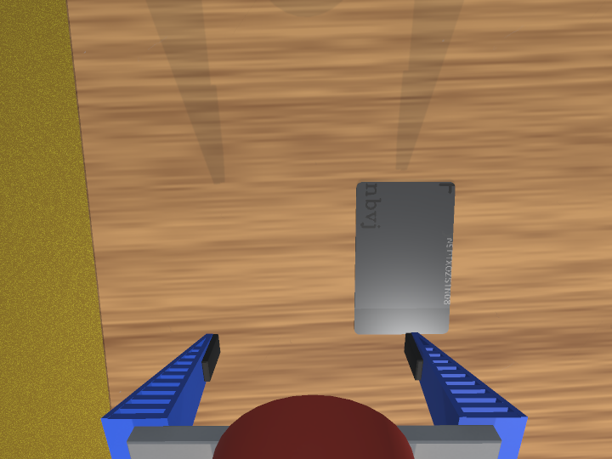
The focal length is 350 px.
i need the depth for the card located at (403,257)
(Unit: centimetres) About 19.4cm from the camera.
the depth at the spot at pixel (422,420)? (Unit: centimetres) I'd estimate 20.6cm.
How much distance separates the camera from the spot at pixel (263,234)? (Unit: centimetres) Around 19.1cm.
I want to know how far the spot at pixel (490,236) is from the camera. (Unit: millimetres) About 194mm from the camera.
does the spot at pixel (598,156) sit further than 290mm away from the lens No
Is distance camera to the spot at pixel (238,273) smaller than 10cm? No
